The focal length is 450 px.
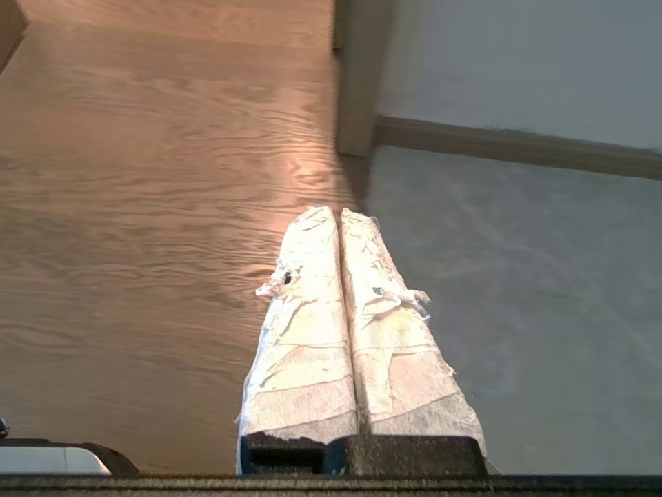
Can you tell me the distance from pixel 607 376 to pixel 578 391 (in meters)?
0.05

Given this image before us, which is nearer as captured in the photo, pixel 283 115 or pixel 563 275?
pixel 563 275

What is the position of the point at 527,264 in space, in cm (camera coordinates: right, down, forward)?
(34.3, 2.8, 81.2)

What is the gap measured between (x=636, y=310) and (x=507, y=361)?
24.7 centimetres

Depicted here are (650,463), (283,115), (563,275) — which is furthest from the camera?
(283,115)

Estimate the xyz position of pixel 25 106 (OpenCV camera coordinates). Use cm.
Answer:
(-67.1, -31.2, 92.8)

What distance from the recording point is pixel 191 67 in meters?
1.00

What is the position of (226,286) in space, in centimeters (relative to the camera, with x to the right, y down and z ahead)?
(-18.3, 6.7, 76.4)

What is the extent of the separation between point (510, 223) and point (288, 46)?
0.64 meters

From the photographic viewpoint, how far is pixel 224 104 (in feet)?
3.13

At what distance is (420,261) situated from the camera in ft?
2.63

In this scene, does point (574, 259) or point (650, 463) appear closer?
point (650, 463)

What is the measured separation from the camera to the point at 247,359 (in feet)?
2.32

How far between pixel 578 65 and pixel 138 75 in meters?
0.87

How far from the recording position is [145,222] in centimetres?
81.5

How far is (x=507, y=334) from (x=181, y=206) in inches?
24.37

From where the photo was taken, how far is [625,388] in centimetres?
71.4

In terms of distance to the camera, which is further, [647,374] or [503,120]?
[503,120]

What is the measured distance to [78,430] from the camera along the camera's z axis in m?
0.65

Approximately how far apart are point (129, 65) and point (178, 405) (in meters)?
0.78

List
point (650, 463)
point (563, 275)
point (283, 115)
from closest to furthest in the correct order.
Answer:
1. point (650, 463)
2. point (563, 275)
3. point (283, 115)

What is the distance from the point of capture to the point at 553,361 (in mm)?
731

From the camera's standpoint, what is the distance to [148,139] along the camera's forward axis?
0.90 meters
